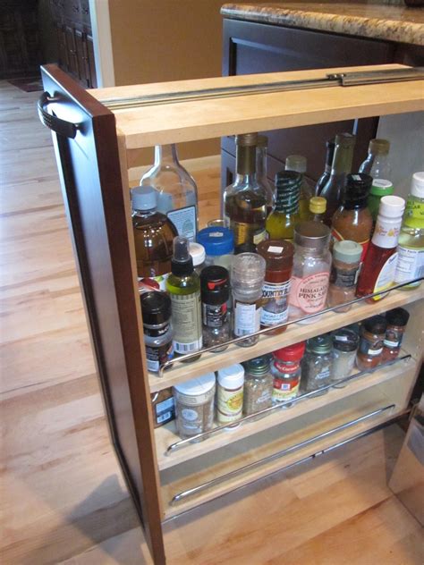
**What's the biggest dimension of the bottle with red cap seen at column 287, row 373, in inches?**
4.2 inches

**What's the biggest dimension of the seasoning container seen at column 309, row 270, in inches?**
6.2 inches

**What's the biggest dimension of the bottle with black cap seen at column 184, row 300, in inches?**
7.1 inches

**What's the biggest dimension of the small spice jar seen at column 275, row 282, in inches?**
5.6 inches

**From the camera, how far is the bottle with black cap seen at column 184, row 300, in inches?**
41.1 inches

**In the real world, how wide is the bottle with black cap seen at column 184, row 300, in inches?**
1.6 inches

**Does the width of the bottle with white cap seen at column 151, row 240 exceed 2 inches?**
yes

